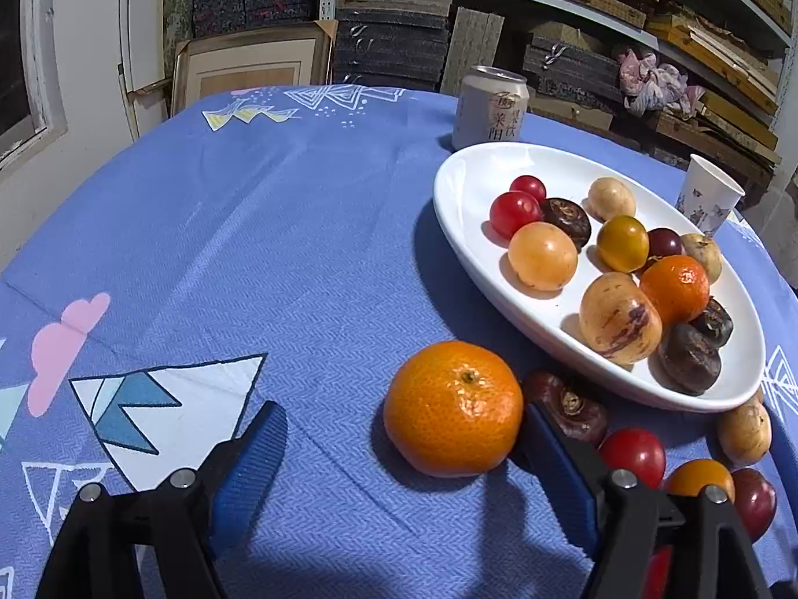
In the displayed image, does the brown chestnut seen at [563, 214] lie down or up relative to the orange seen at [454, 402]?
Up

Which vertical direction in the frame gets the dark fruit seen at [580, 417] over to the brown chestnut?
Up

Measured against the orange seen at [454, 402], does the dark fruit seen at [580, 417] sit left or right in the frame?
Right

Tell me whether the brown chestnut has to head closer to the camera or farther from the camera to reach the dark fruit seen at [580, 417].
Closer

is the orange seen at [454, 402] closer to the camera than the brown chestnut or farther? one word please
Closer

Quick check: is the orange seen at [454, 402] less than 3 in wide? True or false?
True

